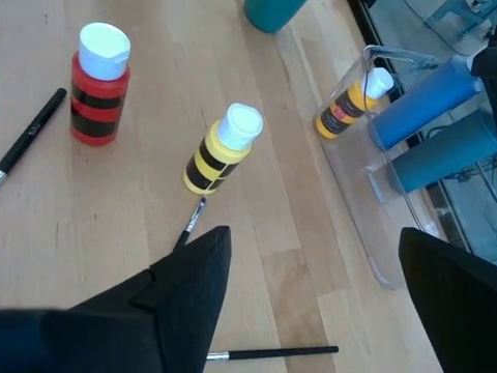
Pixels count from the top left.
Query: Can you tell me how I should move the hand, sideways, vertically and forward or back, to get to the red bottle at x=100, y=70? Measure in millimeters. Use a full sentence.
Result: In the tool frame, the red bottle at x=100, y=70 is offset from the fingertips by 124mm left, 48mm up and 119mm forward.
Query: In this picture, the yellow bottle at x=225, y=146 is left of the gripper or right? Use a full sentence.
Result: To grasp the yellow bottle at x=225, y=146, the jaws have to slide left.
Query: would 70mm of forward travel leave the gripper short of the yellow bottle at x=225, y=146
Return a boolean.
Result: true
